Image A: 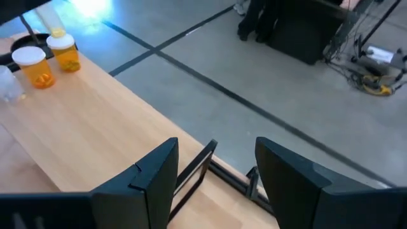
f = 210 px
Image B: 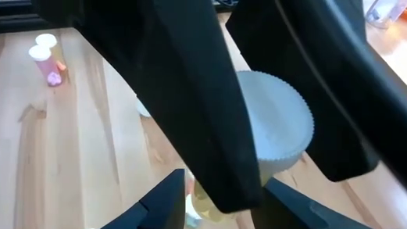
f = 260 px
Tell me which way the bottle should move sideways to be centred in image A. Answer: Right
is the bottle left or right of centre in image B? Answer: Right
